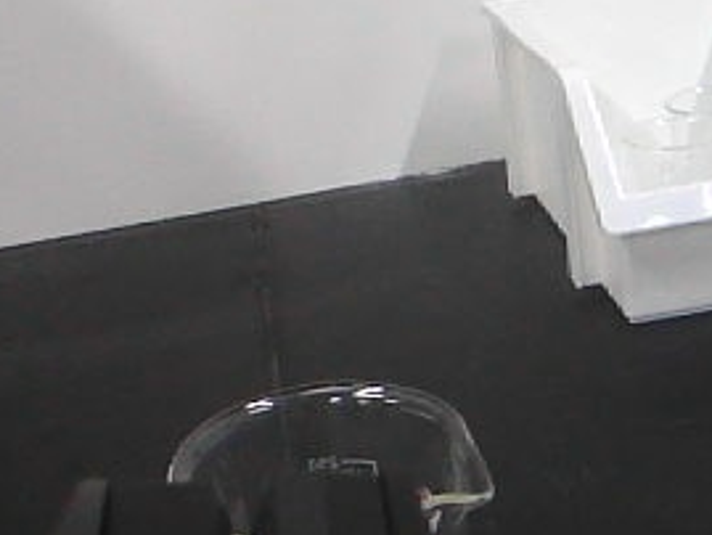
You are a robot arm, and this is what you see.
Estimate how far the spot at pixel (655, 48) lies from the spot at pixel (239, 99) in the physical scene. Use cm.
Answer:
Roughly 25.0 cm.
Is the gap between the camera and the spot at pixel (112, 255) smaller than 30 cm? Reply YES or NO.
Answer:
NO
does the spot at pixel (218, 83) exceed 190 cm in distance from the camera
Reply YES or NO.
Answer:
NO
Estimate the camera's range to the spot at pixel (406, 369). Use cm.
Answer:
I'd say 59.1 cm.
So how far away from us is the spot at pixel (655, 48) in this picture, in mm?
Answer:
Looks like 761 mm.
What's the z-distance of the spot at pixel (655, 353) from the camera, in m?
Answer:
Somewhere near 0.574 m.
